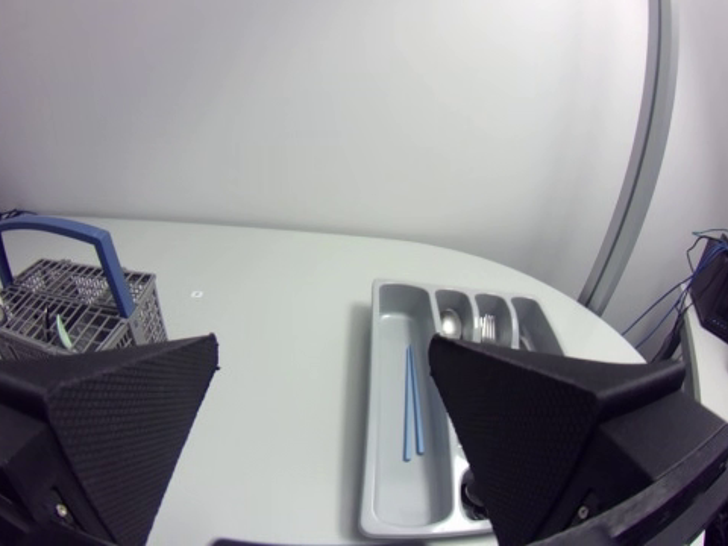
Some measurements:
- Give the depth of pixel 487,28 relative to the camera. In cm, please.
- Approximately 55 centimetres.
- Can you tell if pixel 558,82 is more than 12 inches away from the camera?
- yes
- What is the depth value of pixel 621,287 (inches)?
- Roughly 36 inches from the viewpoint.
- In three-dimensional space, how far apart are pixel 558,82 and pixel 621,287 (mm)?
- ~691 millimetres
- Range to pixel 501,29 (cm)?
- The depth is 55 centimetres.
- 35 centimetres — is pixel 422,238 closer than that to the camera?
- no
